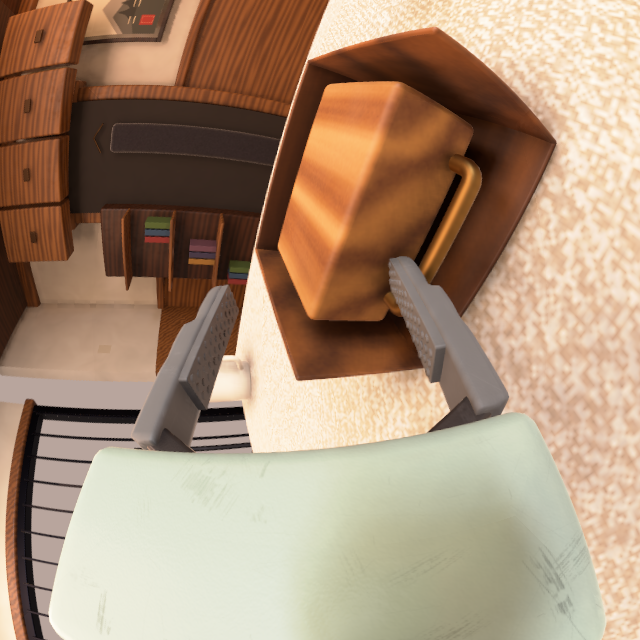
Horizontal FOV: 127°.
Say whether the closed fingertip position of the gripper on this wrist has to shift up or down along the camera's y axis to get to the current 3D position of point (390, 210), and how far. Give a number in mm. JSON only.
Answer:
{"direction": "up", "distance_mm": 26}

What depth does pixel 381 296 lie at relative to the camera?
14.0 centimetres

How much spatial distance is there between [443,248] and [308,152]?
90 mm

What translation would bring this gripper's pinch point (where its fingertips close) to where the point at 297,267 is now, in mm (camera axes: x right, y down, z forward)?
(-7, -10, 15)

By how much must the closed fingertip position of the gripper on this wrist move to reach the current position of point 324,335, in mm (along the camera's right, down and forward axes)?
(7, 25, 18)

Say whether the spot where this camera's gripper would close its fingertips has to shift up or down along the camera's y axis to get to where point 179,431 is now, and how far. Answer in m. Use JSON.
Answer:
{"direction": "down", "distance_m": 0.051}

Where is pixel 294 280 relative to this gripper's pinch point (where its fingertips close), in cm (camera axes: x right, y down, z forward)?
(-0.9, -0.4, 1.9)

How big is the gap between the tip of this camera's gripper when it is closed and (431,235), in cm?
7.7

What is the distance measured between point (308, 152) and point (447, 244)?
91 millimetres

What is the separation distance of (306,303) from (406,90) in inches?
3.99

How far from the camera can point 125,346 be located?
7.335 feet

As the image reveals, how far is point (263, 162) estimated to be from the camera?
6.486ft

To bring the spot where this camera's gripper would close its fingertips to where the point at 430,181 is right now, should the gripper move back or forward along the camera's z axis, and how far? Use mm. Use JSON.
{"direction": "back", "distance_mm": 31}

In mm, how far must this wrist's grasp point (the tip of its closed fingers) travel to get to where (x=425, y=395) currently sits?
94

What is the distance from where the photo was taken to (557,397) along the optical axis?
0.285ft

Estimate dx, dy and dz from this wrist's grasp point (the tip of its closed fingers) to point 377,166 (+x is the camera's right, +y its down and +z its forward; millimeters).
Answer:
(25, -38, -41)

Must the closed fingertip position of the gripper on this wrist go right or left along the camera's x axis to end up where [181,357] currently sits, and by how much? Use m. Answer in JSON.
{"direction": "left", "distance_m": 0.042}

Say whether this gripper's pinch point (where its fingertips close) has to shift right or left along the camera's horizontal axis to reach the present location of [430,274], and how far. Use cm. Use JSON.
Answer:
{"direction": "right", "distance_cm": 5.0}

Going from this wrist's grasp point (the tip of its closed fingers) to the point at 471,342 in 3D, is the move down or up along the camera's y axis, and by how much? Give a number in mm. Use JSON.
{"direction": "down", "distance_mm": 24}

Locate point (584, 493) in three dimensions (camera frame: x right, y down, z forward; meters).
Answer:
(0.106, 0.070, 0.066)
